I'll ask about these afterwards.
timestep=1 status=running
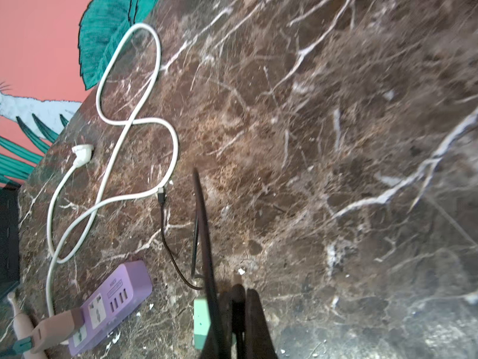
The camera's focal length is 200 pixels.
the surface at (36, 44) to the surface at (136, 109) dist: 25.6 centimeters
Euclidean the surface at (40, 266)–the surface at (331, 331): 57.0 centimeters
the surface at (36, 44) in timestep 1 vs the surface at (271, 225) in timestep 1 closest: the surface at (271, 225) in timestep 1
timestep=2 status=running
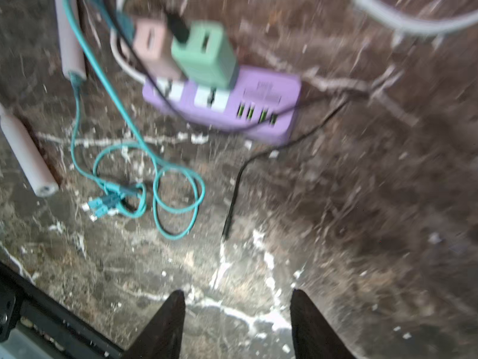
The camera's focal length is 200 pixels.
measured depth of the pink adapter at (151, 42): 16.0 centimeters
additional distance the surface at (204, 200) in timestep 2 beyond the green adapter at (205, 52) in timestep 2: 7.1 centimeters
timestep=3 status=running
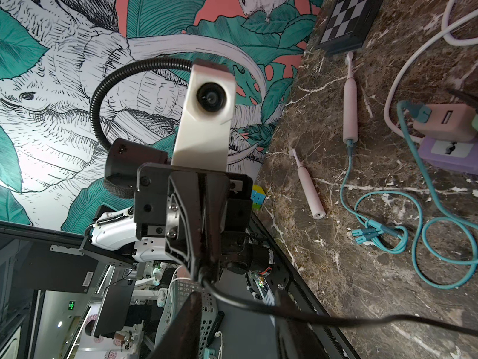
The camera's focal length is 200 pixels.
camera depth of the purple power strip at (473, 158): 21.4 centimeters
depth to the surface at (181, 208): 13.2 centimeters
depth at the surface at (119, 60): 57.6 centimeters
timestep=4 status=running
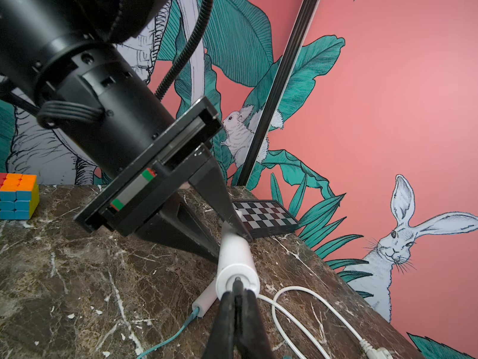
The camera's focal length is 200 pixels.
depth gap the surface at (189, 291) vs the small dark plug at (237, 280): 24.5 centimeters
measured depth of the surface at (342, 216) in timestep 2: 18.7 centimeters
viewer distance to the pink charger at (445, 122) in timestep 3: 20.7 centimeters
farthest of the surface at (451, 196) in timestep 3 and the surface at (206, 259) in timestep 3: the surface at (451, 196) in timestep 3
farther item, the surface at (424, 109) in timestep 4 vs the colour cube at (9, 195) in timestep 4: the surface at (424, 109) in timestep 4
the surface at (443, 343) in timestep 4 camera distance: 43.2 centimeters
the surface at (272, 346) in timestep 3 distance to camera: 43.9 centimeters
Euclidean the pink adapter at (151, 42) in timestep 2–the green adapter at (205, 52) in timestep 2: 4.7 centimeters
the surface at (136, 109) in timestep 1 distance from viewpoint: 34.9 centimeters
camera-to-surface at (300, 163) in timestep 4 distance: 69.0 centimeters
